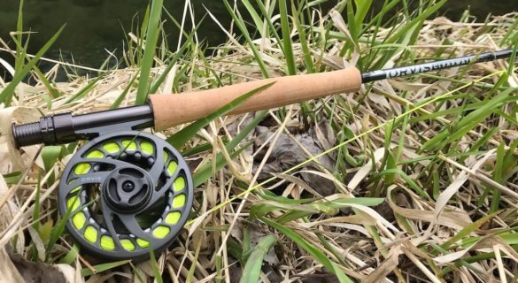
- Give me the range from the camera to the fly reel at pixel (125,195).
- The camera is 62.5 centimetres from the fly reel at pixel (125,195).
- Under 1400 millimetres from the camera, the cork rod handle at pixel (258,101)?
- Yes.
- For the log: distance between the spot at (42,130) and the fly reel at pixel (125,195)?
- 7.9 centimetres
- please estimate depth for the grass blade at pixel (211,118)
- Depth: 66.8 centimetres.
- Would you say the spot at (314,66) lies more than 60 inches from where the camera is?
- No.
